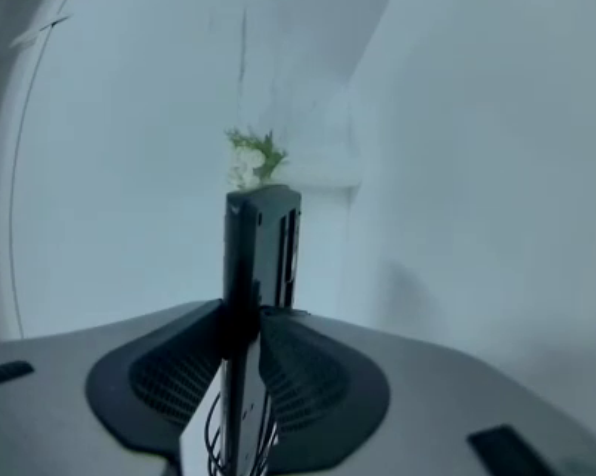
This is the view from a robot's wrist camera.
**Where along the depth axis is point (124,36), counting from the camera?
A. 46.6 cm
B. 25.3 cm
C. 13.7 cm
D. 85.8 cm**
A

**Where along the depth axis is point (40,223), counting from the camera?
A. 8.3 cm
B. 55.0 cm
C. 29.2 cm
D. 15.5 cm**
B

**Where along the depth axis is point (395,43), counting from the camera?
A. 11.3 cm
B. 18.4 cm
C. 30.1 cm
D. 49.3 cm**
C

